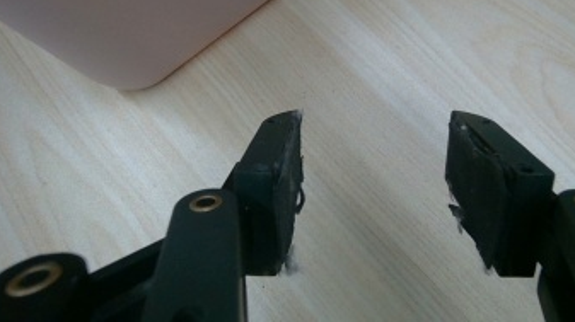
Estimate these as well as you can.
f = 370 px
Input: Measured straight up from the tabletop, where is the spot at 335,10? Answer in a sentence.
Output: It's 0.0 centimetres up.
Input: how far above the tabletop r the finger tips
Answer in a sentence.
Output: I'd estimate 4.4 centimetres.
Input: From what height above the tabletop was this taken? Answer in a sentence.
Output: It's 15.2 centimetres up.
